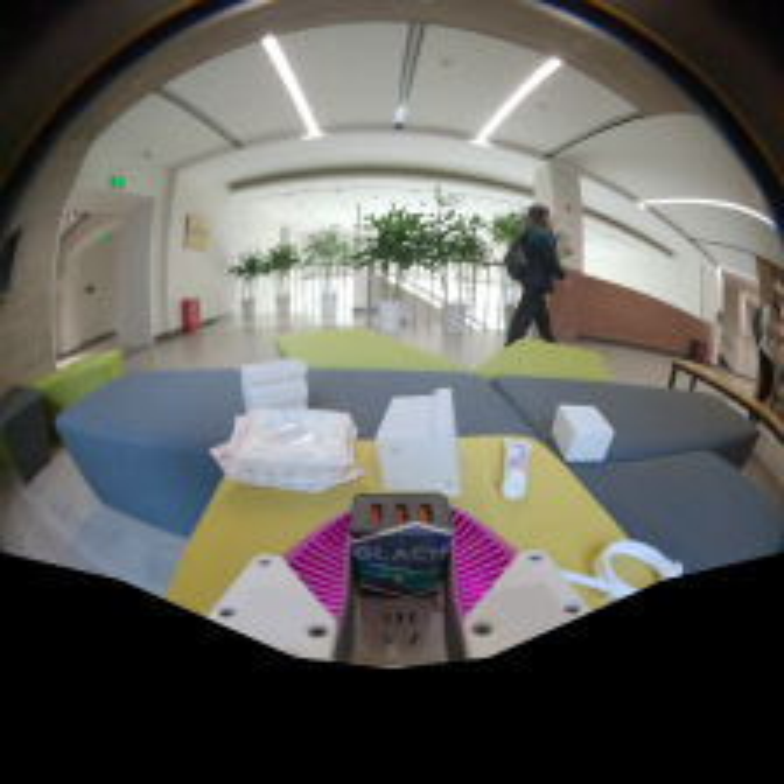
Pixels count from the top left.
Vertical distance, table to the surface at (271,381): 4.0cm.
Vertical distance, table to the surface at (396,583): 6.9cm.
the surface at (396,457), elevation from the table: 4.5cm.
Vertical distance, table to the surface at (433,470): 3.5cm.
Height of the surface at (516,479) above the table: 2.2cm.
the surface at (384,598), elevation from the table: 5.2cm.
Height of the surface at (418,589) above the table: 6.3cm.
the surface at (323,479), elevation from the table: 1.8cm.
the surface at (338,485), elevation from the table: 0.0cm.
